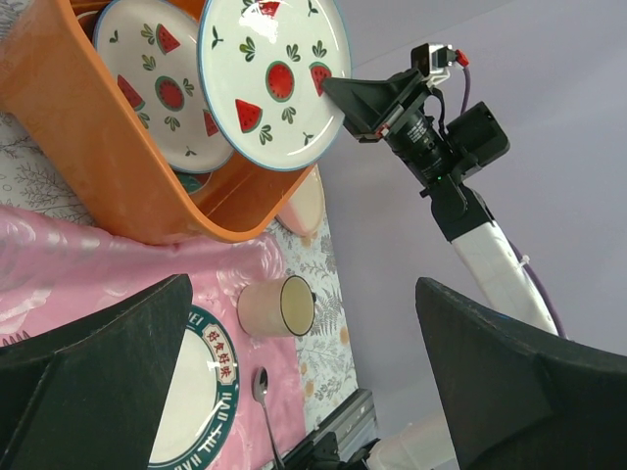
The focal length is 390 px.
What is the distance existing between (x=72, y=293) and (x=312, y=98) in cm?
32.7

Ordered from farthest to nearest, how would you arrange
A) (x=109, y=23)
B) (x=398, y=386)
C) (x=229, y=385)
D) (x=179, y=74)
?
1. (x=398, y=386)
2. (x=229, y=385)
3. (x=179, y=74)
4. (x=109, y=23)

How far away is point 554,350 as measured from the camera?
0.077 metres

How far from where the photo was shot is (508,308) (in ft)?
1.515

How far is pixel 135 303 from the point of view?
0.110 metres

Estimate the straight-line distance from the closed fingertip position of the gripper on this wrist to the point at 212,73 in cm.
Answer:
26.4

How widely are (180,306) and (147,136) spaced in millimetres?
193

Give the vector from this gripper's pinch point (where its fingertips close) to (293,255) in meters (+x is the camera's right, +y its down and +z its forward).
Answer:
(-0.022, 0.013, 0.584)

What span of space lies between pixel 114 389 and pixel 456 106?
83.3 cm

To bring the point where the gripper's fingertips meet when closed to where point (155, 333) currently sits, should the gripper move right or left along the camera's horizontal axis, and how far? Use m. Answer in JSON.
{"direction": "left", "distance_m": 0.044}

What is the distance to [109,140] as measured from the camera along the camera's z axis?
0.302 m

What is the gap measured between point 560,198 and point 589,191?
4.3 cm

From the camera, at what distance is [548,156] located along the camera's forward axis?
69.5cm

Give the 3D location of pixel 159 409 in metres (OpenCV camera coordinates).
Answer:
(-0.046, 0.054, 0.120)

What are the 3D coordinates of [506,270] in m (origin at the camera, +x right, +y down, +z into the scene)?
(0.242, 0.039, 0.460)

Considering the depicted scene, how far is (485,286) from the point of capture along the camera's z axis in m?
0.474

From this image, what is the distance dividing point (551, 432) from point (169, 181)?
0.287 m

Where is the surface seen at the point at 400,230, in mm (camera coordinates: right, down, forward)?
(207, -18, 842)

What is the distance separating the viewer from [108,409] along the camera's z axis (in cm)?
8.9

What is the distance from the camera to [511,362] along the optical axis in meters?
0.080

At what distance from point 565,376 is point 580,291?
755 mm

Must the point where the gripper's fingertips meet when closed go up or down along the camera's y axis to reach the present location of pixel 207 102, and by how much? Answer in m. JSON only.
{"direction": "up", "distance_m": 0.138}

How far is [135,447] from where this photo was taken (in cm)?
10.3

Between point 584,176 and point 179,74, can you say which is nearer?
point 179,74

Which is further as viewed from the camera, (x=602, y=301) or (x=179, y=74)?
(x=602, y=301)

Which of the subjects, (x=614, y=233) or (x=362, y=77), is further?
(x=362, y=77)

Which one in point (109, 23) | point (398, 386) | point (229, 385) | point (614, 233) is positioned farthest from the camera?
point (398, 386)
